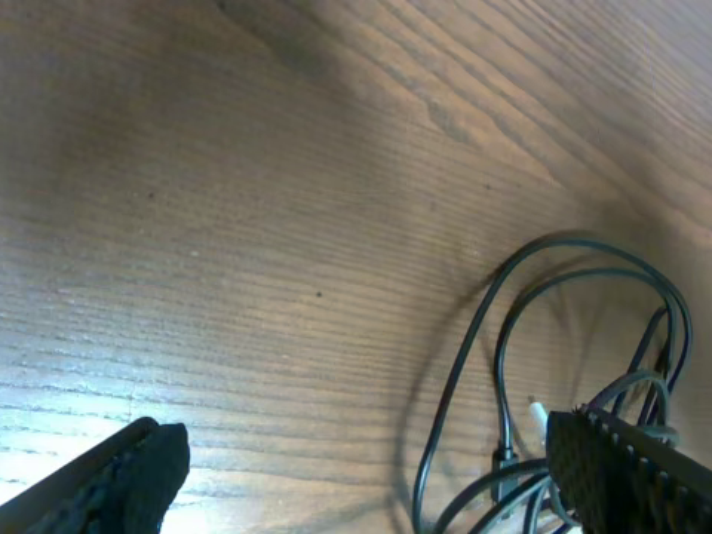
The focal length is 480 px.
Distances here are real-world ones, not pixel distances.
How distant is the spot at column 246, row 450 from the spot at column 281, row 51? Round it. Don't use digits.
Seventeen centimetres.
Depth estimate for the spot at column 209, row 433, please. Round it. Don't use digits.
Nineteen centimetres.
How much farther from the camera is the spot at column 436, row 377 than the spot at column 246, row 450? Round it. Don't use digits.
Five centimetres.
